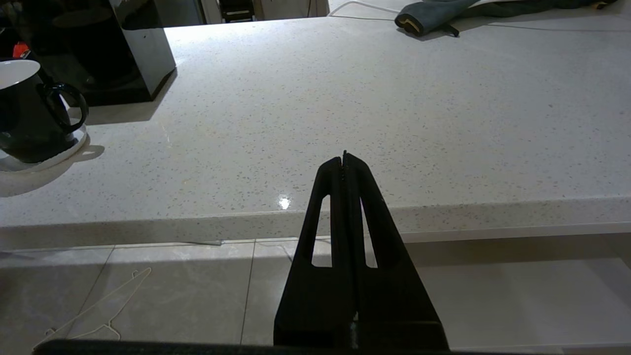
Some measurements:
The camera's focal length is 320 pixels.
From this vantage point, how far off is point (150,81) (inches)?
17.8 in
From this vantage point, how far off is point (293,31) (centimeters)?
60.7 cm
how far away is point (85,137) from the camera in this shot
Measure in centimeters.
38.4 cm
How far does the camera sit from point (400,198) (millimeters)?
282 mm
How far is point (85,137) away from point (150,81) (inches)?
4.7 in
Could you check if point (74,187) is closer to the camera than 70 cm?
Yes
